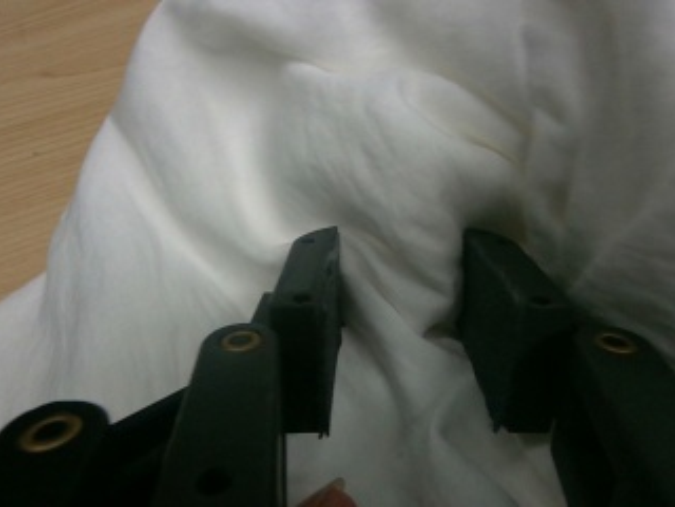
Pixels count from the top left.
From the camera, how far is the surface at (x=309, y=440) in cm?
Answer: 8.7
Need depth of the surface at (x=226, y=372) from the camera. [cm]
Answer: 6.4
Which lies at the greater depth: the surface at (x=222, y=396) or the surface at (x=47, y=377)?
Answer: surface at (x=47, y=377)
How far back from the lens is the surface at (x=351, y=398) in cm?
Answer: 9.0
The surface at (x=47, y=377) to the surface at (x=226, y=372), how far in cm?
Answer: 6.0
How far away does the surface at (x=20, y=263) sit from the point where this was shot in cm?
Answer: 13.6
